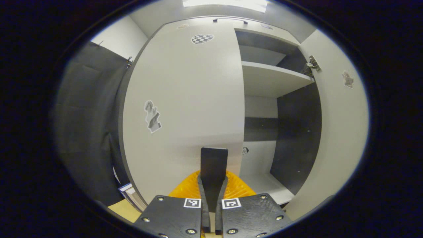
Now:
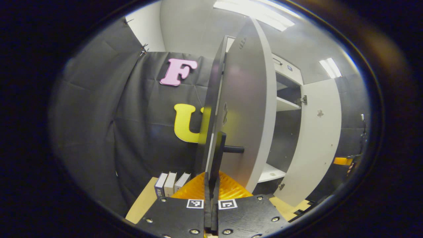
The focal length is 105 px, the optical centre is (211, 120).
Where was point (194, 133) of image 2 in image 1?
hidden
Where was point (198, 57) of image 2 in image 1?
hidden
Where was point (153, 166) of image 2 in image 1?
hidden
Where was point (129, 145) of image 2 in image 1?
hidden
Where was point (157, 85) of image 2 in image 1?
hidden
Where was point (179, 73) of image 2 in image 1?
hidden
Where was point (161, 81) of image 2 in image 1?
hidden
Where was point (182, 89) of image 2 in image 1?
hidden
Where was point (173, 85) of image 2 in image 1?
hidden
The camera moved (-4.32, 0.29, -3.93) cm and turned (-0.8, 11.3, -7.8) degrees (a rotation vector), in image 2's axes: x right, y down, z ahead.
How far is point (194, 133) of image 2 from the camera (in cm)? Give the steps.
Match in image 1: hidden, so can't triangulate
Estimated depth ≈ 71.5 cm
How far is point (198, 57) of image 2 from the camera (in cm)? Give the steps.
Match in image 1: hidden, so can't triangulate
Estimated depth ≈ 78.6 cm
